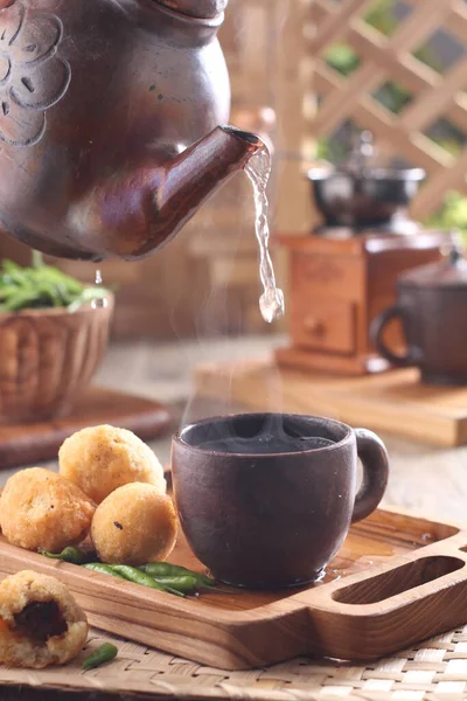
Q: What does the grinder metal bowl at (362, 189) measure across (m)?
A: I'd put it at 0.089m.
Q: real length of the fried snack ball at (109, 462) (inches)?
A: 2.1in end to end.
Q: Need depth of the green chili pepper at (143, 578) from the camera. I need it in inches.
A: About 34.3in from the camera.
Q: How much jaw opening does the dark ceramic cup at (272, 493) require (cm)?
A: My estimate is 10.0cm.
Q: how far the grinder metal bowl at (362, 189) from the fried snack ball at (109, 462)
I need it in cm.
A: Roughly 64.0cm in a straight line.
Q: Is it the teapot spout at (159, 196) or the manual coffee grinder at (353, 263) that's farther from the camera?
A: The manual coffee grinder, by depth.
